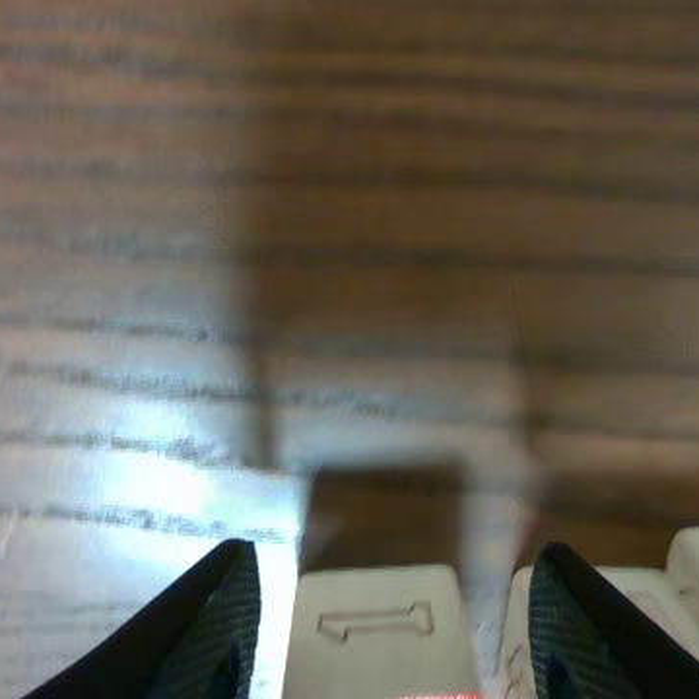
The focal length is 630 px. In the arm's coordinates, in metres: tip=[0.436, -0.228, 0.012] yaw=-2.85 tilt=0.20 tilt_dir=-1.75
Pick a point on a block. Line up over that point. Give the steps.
Block: at (377, 632)
Going straight down, the gripper lands at: (373, 509)
Offset right in the picture ≈ 0.000 m
Offset up in the picture ≈ -0.011 m
Picture right, in the arm's axes = (cos(yaw), sin(yaw)) = (cos(-2.85), sin(-2.85)) = (-0.958, -0.287)
Picture up, in the arm's axes = (-sin(yaw), cos(yaw)) = (0.287, -0.958)
Move = offset right · picture right + offset up · picture up = 0.000 · (-0.958, -0.287) + (-0.011) · (0.287, -0.958) = (-0.003, 0.011) m
Goal = tip + move = (0.436, -0.228) + (-0.003, 0.011) = (0.433, -0.217) m
Length of the move = √((-0.003)² + 0.011²) = 0.011 m
Already lined up (within 0.02 m)? 0.011 < 0.02, so yes
